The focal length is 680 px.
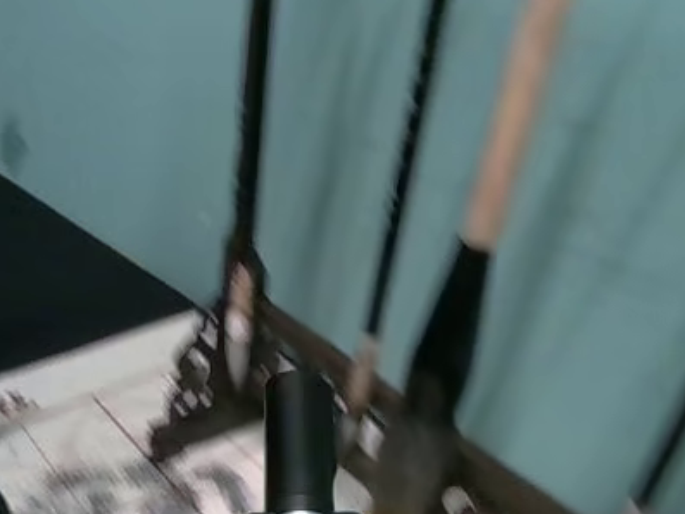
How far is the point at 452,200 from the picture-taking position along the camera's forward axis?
38.9 centimetres

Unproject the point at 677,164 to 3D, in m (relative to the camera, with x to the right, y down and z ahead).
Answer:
(0.144, -0.039, 0.315)

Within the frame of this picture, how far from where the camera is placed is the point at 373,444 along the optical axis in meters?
0.30

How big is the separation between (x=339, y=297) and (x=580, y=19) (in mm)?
217

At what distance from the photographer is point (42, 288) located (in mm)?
502

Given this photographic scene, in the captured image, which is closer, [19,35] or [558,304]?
[558,304]

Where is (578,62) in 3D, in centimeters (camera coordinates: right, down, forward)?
(10.7, -8.8, 33.2)

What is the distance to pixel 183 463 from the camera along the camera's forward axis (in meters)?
0.36

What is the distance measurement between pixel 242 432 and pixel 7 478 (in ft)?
0.43

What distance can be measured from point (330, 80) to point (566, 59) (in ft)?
0.47

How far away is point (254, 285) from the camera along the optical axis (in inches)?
13.71

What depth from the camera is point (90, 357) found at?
435 mm

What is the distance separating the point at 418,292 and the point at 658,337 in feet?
0.43

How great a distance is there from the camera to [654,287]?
33.2cm

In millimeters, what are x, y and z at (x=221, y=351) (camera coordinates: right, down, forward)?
(-67, 52, 367)

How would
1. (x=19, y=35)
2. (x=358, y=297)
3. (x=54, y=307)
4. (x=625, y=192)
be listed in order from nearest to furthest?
(x=625, y=192) → (x=358, y=297) → (x=54, y=307) → (x=19, y=35)

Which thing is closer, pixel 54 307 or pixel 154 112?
pixel 54 307

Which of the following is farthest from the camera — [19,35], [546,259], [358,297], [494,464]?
[19,35]

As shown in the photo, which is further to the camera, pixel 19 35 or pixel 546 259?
pixel 19 35

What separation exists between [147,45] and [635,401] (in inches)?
16.33

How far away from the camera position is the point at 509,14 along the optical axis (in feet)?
1.14

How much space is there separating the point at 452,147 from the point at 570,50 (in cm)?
7.6

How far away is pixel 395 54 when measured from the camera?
1.282 ft
